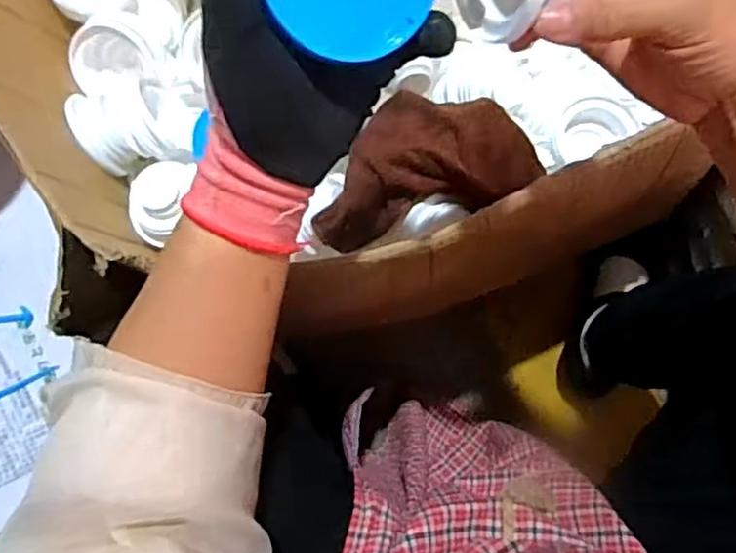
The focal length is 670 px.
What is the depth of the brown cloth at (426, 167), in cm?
54.9
